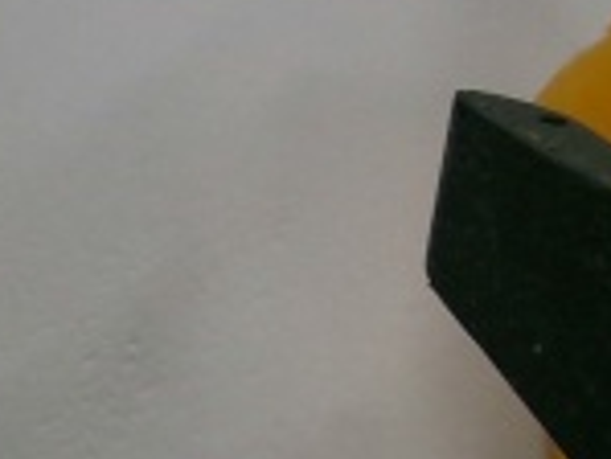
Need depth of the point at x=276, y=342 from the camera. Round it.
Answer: 18 cm
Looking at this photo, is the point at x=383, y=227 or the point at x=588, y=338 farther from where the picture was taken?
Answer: The point at x=383, y=227
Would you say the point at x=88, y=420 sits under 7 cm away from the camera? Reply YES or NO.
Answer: NO
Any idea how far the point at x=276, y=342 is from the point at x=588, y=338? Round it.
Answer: 10 cm
